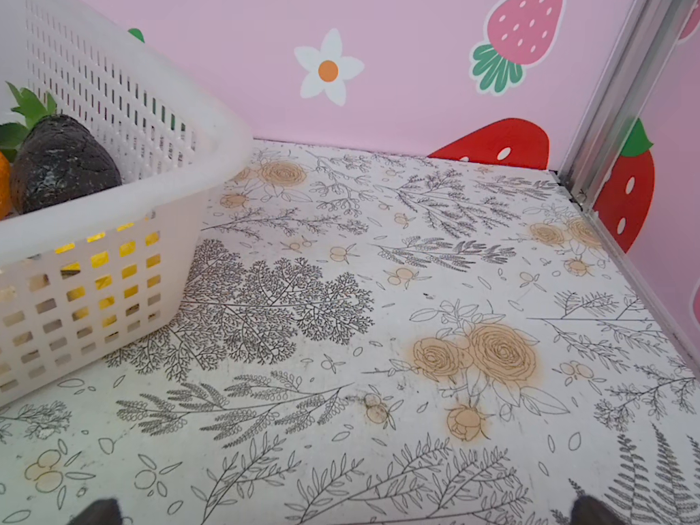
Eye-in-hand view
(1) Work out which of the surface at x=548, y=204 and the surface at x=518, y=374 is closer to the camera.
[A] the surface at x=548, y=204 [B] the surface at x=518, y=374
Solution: B
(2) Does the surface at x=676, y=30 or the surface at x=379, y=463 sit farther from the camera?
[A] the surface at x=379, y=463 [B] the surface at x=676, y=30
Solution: B
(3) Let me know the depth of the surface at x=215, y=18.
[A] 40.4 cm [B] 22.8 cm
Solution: A
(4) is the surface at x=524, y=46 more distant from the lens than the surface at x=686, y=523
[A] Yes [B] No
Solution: A
